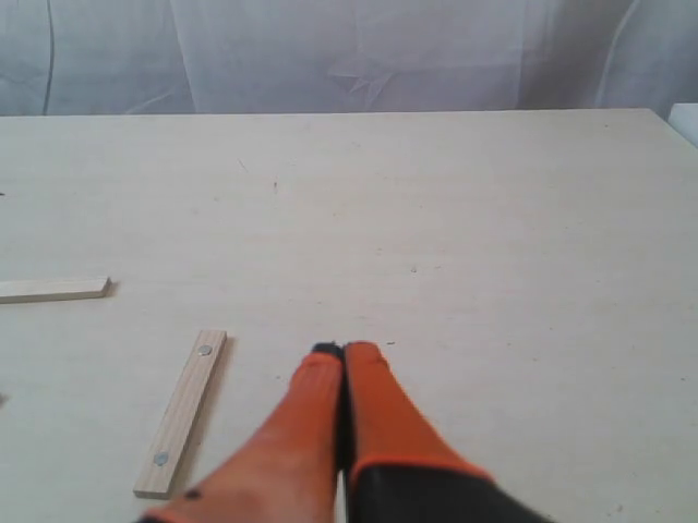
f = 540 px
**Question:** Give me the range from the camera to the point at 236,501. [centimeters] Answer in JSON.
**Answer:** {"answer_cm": 6.2}

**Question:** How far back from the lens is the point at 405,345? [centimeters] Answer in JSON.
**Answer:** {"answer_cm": 35.0}

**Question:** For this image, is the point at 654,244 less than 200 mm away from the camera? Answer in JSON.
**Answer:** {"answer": false}

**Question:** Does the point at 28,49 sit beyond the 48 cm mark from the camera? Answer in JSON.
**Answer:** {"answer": true}

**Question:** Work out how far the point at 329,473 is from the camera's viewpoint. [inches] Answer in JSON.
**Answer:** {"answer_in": 2.8}

